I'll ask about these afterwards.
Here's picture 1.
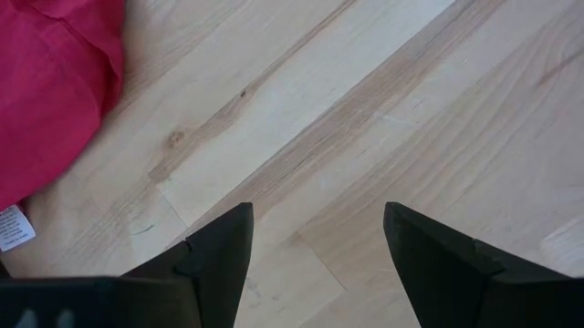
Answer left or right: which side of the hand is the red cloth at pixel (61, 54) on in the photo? Left.
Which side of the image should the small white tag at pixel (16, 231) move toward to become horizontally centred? Right.
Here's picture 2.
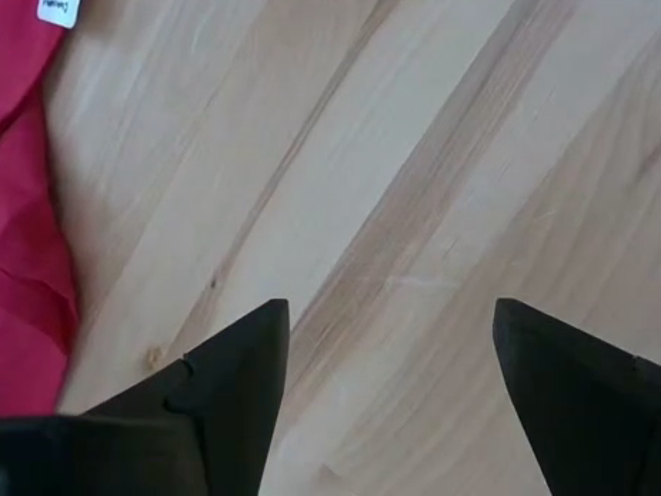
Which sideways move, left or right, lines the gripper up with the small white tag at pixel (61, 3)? Left.
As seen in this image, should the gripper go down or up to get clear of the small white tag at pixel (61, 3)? Down.
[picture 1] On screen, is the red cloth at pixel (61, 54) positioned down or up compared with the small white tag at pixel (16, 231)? Up.
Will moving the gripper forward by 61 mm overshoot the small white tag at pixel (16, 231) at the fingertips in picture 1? Nope.
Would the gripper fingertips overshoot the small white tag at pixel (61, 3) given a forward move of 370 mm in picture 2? Yep.
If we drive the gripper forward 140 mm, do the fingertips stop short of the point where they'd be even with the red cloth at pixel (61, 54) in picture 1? Nope.
